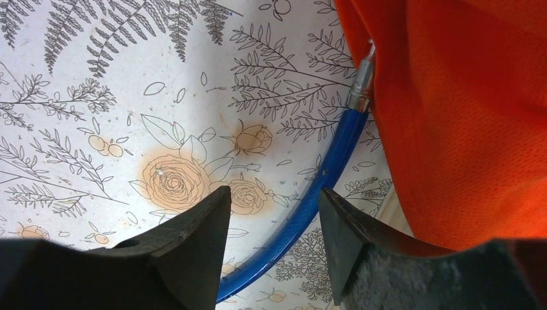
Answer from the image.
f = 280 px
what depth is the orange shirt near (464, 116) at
3.5 inches
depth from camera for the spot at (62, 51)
5.1 inches
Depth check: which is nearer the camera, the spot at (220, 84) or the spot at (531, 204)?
the spot at (531, 204)
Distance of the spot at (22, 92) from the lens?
5.6 inches
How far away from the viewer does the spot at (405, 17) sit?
4.1 inches
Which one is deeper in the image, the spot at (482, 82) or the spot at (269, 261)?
the spot at (269, 261)
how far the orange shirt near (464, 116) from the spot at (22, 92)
7.8 inches
